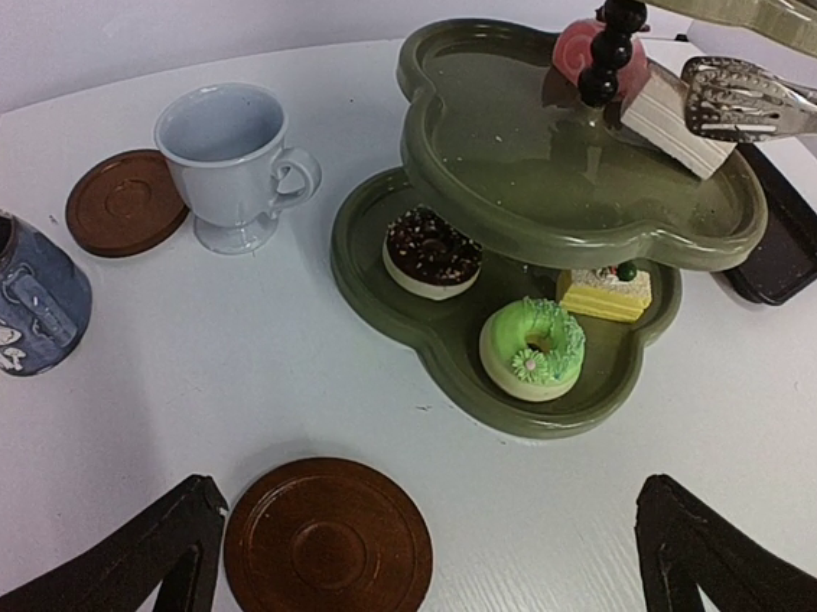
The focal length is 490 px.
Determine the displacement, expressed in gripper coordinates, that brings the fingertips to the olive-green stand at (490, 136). 31 mm to the right, 38 mm up, 193 mm forward
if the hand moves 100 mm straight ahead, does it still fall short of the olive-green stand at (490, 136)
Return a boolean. true
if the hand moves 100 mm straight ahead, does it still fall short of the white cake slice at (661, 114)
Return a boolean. true
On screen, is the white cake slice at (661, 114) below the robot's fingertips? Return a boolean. false
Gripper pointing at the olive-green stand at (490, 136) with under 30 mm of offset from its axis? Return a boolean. false
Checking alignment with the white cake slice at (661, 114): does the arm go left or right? right
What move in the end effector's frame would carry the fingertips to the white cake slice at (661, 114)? 128 mm to the right, 55 mm up, 194 mm forward
